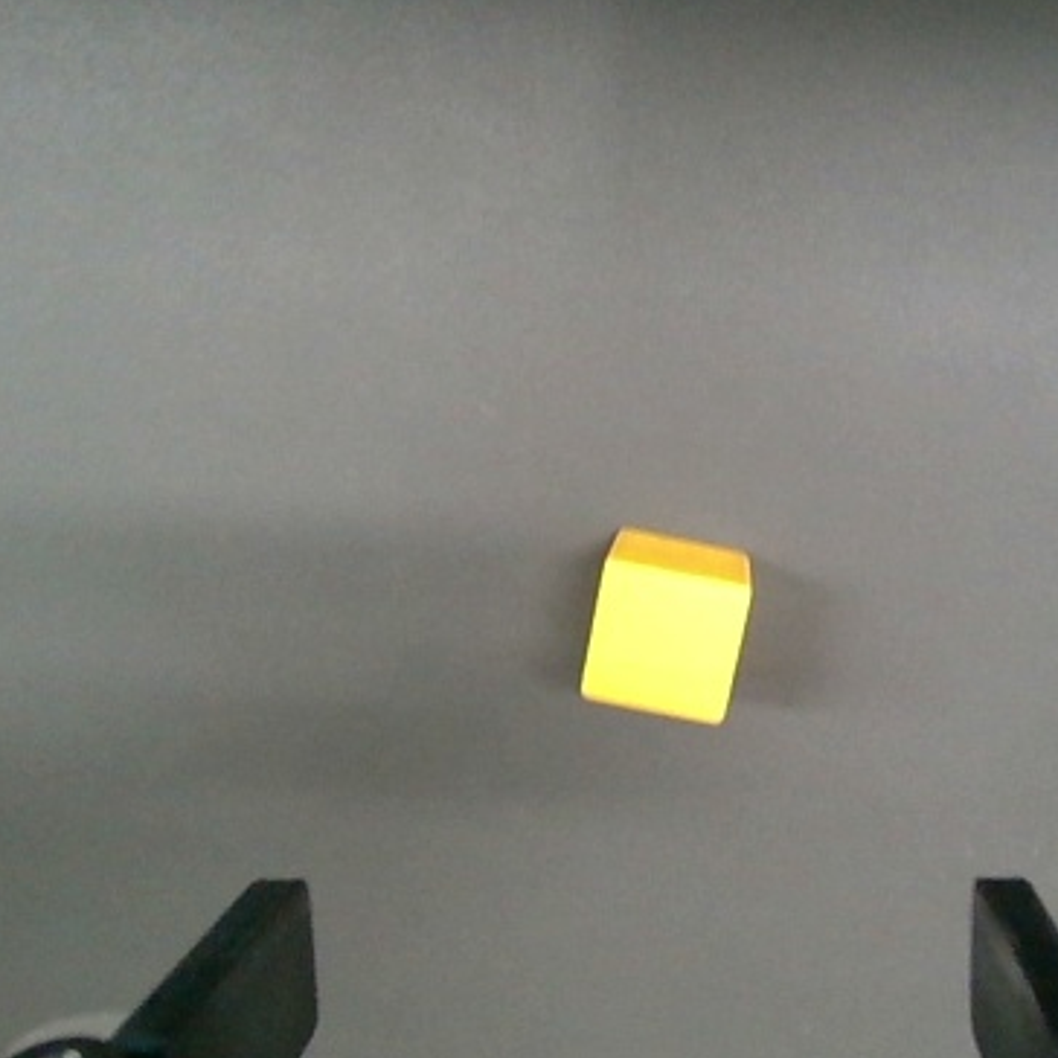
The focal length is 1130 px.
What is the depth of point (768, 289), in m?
0.403
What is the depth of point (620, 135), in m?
0.394
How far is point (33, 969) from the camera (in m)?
0.458
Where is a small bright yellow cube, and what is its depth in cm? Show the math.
Location: (675, 597)
Opposite edges: (652, 709), (685, 541)
Size in the image = sqrt((685 - 652)^2 + (709 - 541)^2) = 171 px
Actual size ≈ 6.1 cm
Distance from the camera = focal length * actual size / size in the image = 1130 * 6.1 / 171 = 40.3 cm
